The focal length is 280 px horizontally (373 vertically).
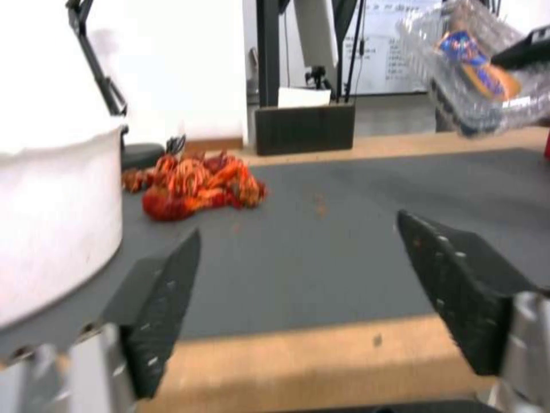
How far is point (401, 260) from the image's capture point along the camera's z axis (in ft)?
0.757

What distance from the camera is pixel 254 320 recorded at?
0.592 ft

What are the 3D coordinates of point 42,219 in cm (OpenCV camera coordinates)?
(-14.2, 0.4, 17.0)

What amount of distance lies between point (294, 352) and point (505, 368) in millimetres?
102

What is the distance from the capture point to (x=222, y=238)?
0.277 m

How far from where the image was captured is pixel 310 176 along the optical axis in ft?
1.510

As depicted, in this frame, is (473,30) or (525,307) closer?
(525,307)

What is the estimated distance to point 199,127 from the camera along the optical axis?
28.28 inches

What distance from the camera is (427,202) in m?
0.342

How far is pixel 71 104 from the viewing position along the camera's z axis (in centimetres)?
69.9

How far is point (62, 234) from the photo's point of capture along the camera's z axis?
182 mm

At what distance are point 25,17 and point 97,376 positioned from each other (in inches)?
34.48

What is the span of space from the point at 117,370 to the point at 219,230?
0.736ft

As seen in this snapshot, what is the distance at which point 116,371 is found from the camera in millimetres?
69

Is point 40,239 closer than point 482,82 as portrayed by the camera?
Yes

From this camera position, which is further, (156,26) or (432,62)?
(156,26)

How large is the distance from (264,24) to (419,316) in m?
0.809

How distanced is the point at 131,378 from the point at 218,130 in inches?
26.83

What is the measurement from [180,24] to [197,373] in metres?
0.701

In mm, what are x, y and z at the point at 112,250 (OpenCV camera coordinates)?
(-136, 26, 234)

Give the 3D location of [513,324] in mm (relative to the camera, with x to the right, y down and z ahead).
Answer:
(63, 22, 72)

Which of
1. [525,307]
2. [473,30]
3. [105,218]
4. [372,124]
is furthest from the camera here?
[372,124]

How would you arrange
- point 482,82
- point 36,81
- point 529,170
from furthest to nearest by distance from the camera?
1. point 36,81
2. point 529,170
3. point 482,82
